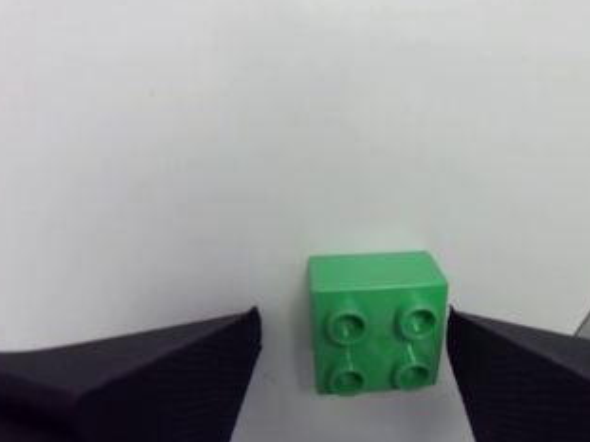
distance camera the green four-stud brick at (378, 321)
[A] 49 mm
[B] 96 mm
[C] 188 mm
Answer:
[B]
What's the distance to the surface at (234, 171) from the camera position?
[A] 105 mm
[B] 74 mm
Answer:
[A]
What depth does the camera see the surface at (80, 137) at?
[A] 224 mm
[B] 103 mm
[C] 152 mm
[D] 70 mm
Answer:
[B]
Which sits further from the lens, the surface at (295, 93) or the surface at (399, 399)?
[A] the surface at (399, 399)
[B] the surface at (295, 93)
Answer:
[A]
Let me check the distance from the green four-stud brick at (378, 321) to the surface at (112, 348).
[A] 146 mm
[B] 92 mm
[C] 58 mm
[D] 37 mm
Answer:
[C]
More than 50 mm between the camera and the surface at (310, 188)?
[A] No
[B] Yes
Answer:
[B]
farther from camera: the surface at (112, 348) than the surface at (44, 152)?
[A] No
[B] Yes
Answer:
[A]
